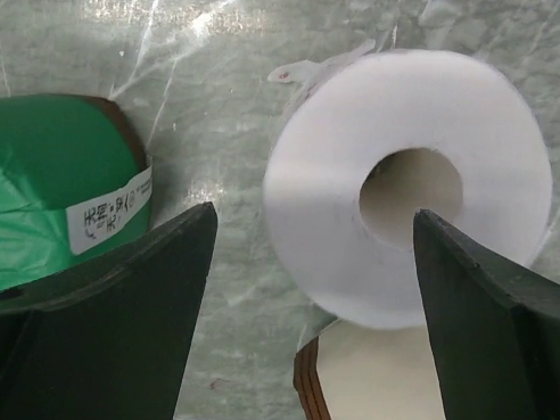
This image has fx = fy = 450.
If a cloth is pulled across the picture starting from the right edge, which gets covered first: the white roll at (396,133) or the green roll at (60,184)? the white roll
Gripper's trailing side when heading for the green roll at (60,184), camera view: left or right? right
